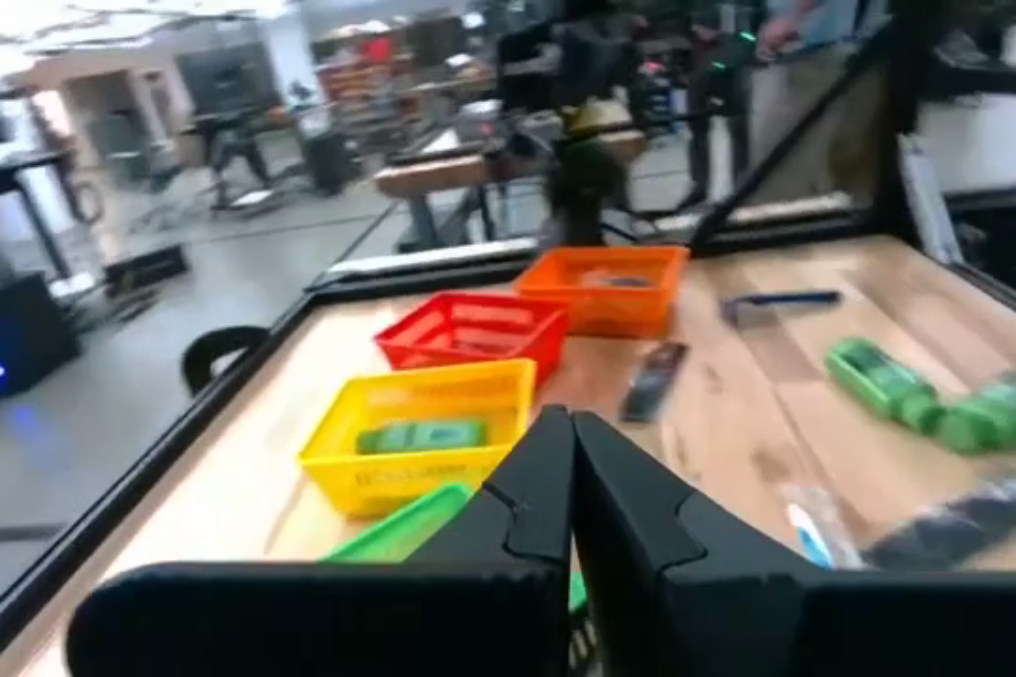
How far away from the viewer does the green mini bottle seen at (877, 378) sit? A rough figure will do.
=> Estimated at 49 cm.
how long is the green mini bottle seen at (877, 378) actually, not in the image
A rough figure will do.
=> I'd put the green mini bottle seen at (877, 378) at 11 cm.
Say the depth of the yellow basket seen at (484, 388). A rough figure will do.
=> It's 55 cm away.
